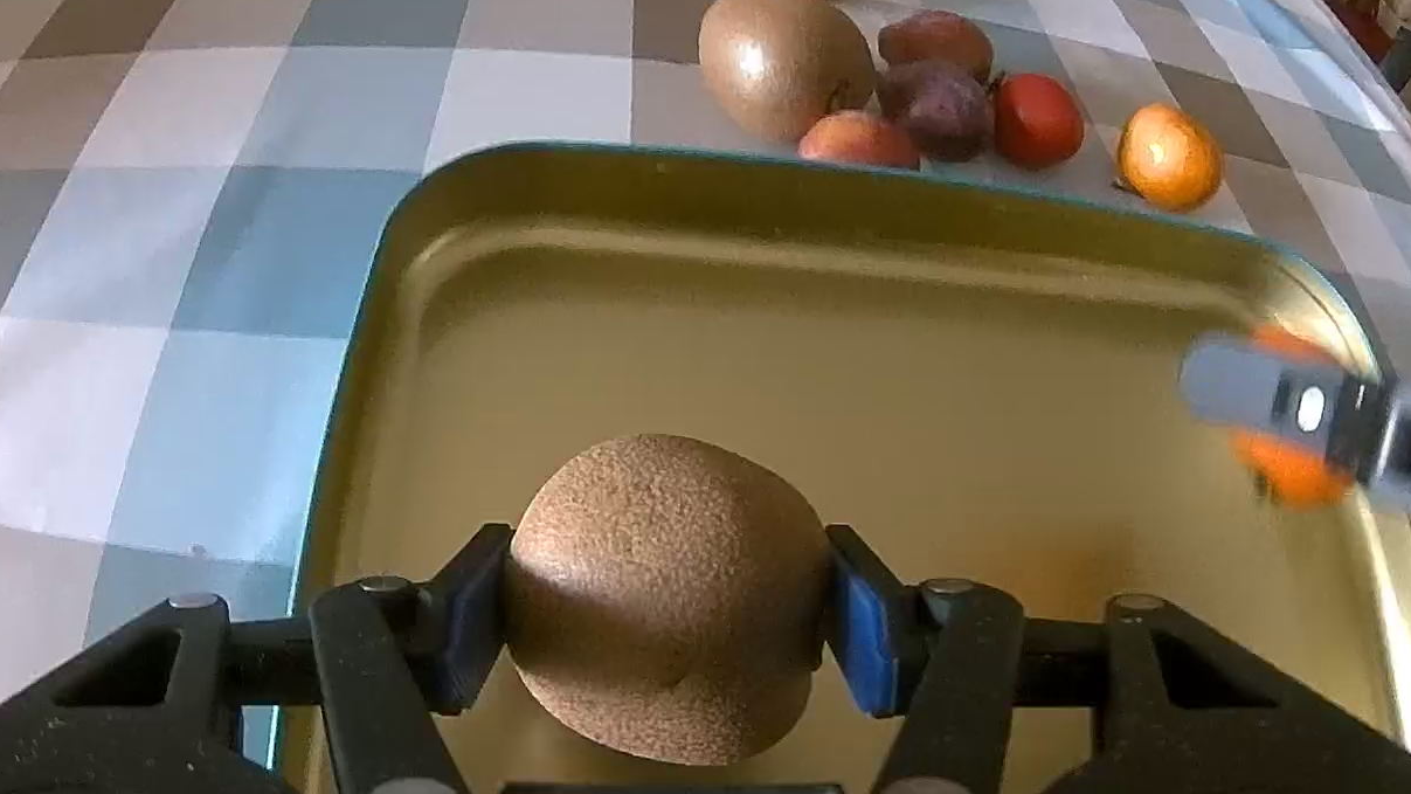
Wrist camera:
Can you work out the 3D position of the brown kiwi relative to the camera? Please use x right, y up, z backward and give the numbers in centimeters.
(-0.1, -3.6, -11.9)

